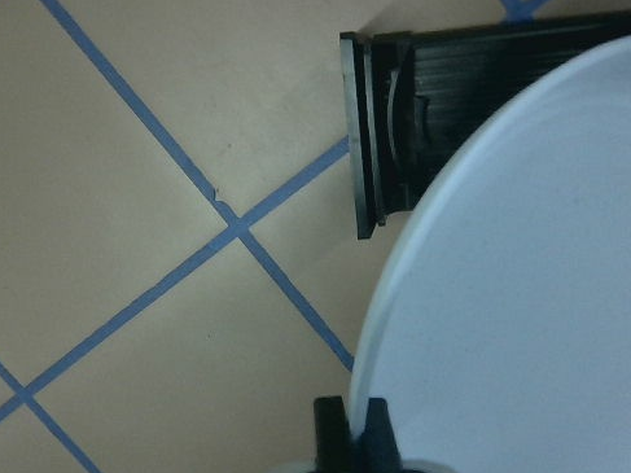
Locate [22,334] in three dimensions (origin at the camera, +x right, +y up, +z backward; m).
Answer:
(-0.232, -0.078, -0.480)

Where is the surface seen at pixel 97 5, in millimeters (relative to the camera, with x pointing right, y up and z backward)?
(-144, 153, -394)

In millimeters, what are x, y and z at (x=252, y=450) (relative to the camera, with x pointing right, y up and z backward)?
(-50, -169, -484)

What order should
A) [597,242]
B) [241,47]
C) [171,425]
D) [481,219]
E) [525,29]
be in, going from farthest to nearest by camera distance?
[171,425] > [241,47] > [525,29] > [597,242] > [481,219]

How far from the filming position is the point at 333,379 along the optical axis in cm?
45.2

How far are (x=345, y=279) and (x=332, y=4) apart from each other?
18.5 cm

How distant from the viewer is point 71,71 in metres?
0.408

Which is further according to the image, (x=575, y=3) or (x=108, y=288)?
(x=108, y=288)

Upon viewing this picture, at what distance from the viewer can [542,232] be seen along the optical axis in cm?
18.5

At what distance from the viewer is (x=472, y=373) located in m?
0.190

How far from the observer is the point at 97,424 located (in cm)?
49.3

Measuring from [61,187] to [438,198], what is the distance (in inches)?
14.06

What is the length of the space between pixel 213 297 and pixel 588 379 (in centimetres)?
29.0

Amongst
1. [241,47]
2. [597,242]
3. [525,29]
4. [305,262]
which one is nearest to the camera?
[597,242]

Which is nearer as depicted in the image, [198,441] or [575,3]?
[575,3]

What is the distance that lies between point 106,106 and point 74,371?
0.211 m

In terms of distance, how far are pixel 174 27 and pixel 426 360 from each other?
0.993 ft

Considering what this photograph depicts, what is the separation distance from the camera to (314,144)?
1.332ft

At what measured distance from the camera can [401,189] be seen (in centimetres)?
37.5

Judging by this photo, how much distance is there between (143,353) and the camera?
18.33 inches

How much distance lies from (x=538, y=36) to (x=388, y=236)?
0.516 feet

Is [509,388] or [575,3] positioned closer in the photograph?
[509,388]

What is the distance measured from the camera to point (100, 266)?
45.0cm
